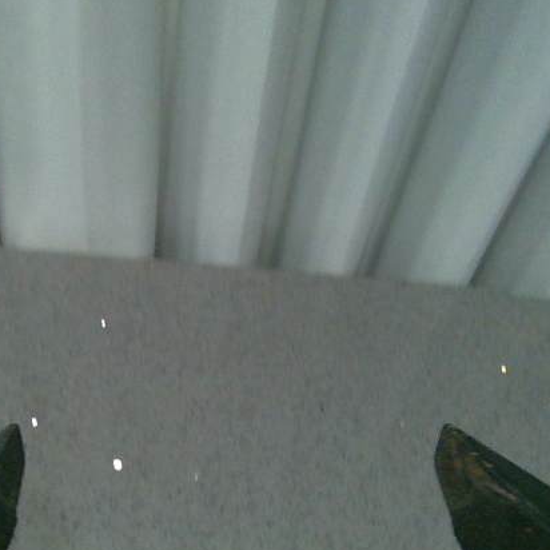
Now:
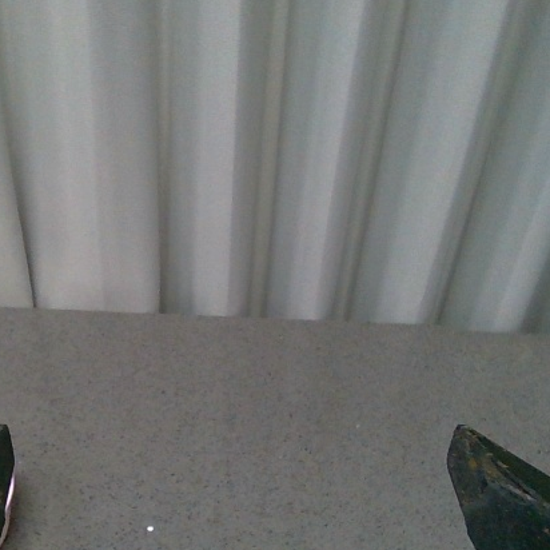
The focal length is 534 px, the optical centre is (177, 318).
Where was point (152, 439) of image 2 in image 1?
[153, 440]
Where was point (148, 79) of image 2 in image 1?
out of view
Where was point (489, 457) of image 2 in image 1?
on the gripper
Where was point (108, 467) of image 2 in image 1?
[97, 480]
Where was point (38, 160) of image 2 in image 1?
[1, 54]
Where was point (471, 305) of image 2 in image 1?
[522, 263]
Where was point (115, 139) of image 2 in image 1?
[108, 29]
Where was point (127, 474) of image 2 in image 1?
[122, 491]
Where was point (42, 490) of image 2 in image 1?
hidden
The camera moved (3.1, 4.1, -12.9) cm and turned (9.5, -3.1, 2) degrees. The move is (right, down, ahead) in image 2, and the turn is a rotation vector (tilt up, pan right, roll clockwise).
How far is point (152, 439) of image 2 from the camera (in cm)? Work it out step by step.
Same point in image 1: (153, 440)
Lens distortion: small
Corrected for the turn = (153, 440) rotated by (-9.5, 3.1, -2) degrees = (188, 538)
Parallax in y = 538 − 439 = 99 px
Pixels from centre = 538 − 318 = 220 px
Depth = (focal length × move down − pixels from centre × move ahead) / parallax = (534 × 4.1 − 220 × (-12.9)) / 99 = (2189.4 − (-2838)) / 99 = 5027.4 / 99 = 50.8 cm
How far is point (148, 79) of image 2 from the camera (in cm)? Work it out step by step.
Same point in image 1: out of view, so can't triangulate
Depth ≈ 58.8 cm
